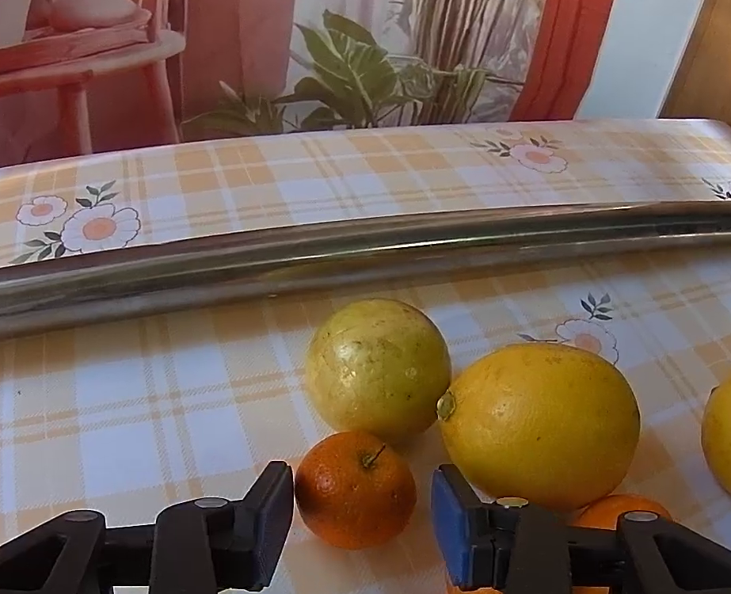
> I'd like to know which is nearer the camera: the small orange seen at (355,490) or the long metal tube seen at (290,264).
The small orange is nearer.
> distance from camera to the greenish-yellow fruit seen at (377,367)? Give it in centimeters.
Maybe 17.7 cm.
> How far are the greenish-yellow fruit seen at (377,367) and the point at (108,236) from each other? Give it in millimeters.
Around 155 mm, point to point.
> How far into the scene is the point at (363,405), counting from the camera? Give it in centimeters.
17.7 cm or so.
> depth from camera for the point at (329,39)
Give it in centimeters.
Around 59.6 cm.
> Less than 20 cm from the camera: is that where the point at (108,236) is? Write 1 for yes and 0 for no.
0
